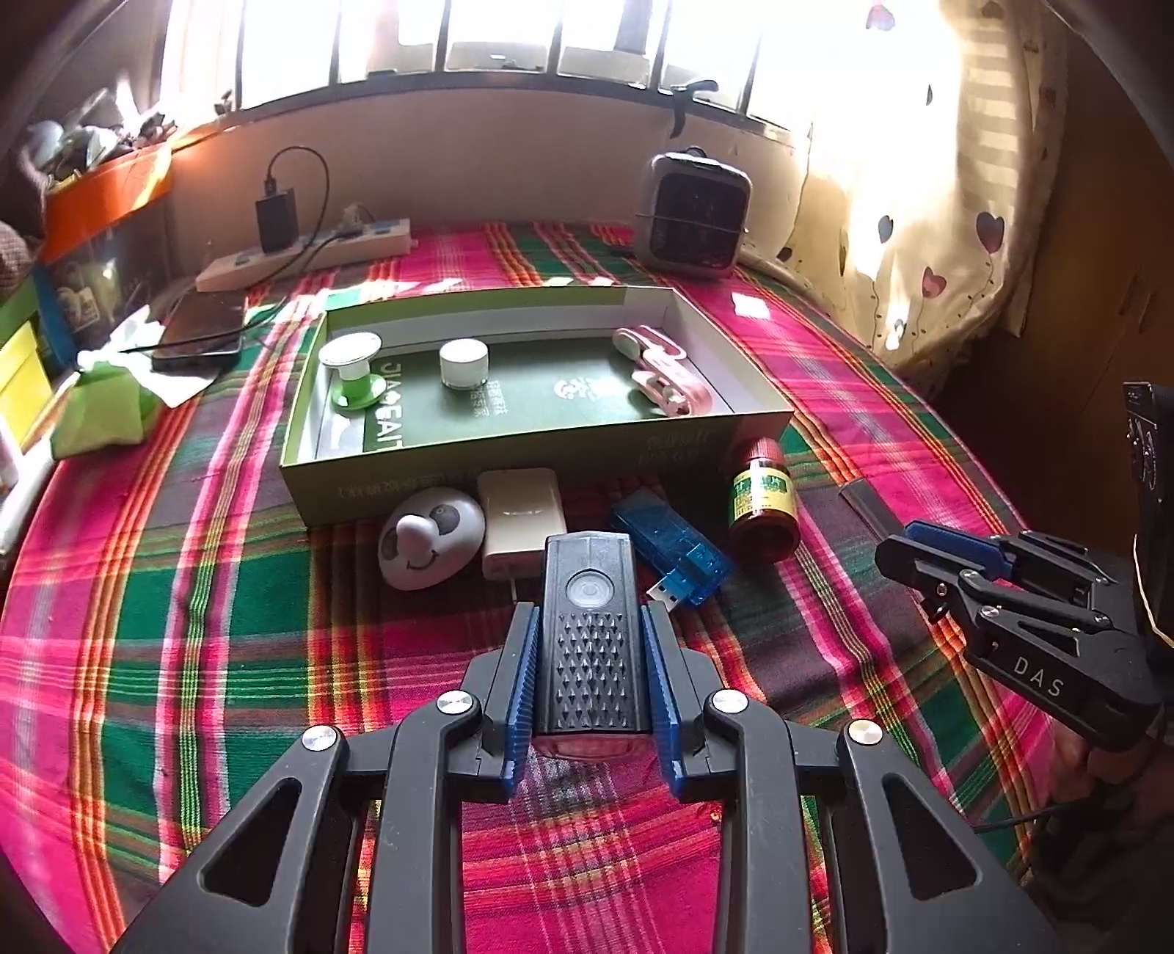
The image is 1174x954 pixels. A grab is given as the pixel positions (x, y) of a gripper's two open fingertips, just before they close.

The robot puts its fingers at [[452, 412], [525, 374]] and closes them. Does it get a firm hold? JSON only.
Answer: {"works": false, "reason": "slips"}

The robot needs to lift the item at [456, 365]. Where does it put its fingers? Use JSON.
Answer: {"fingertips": [[423, 378], [505, 372]]}

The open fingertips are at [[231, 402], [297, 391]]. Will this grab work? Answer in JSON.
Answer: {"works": false, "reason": "misses"}

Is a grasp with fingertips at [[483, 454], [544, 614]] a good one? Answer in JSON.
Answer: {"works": true}

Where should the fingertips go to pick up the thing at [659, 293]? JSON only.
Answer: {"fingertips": [[277, 425], [357, 418]]}

